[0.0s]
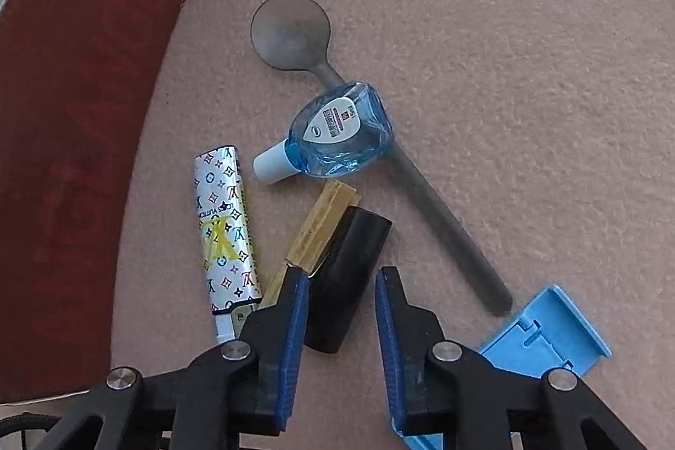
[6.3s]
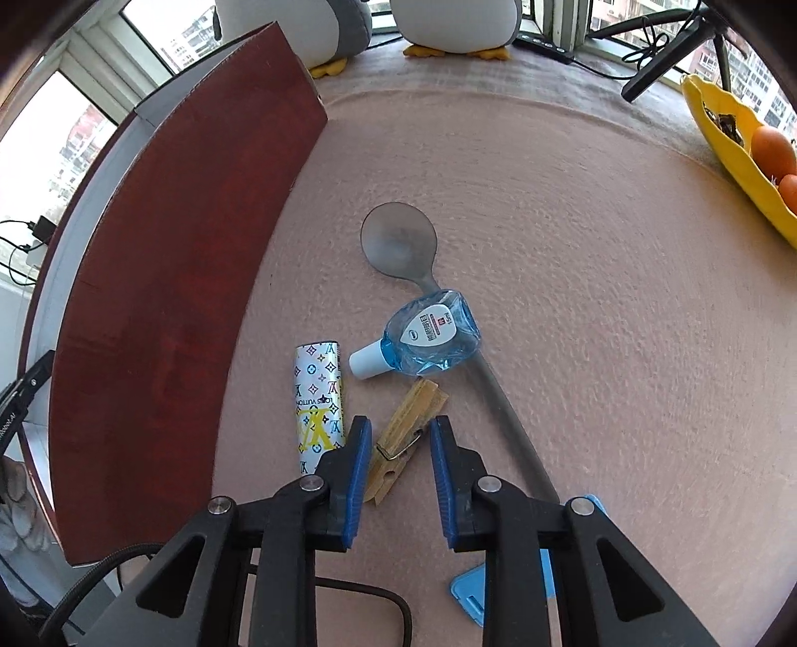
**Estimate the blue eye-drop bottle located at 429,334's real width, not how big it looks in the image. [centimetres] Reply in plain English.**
Maybe 2.7 centimeters.

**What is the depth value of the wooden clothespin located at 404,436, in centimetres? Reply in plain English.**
That's 12.3 centimeters.

